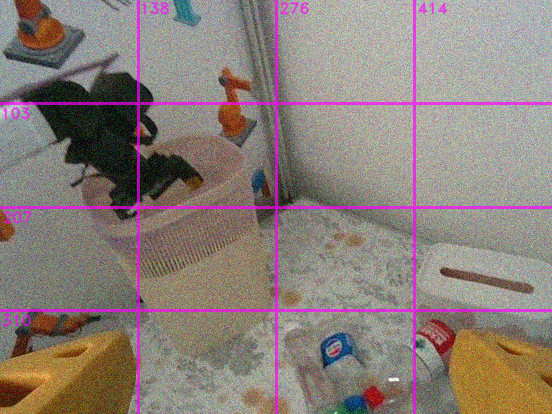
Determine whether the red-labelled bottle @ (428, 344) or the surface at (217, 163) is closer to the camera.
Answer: The red-labelled bottle @ (428, 344).
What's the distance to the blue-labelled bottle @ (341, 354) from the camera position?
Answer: 59 centimetres.
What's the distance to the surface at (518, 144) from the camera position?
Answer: 64 centimetres.
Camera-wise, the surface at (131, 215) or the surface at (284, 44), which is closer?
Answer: The surface at (131, 215).
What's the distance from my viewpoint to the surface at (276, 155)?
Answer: 105 centimetres.
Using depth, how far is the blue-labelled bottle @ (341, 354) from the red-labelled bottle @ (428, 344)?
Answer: 12 centimetres.
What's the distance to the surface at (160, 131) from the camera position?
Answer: 83 centimetres.
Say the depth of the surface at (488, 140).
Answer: 67 centimetres.
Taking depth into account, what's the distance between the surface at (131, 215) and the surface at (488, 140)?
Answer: 59 centimetres.
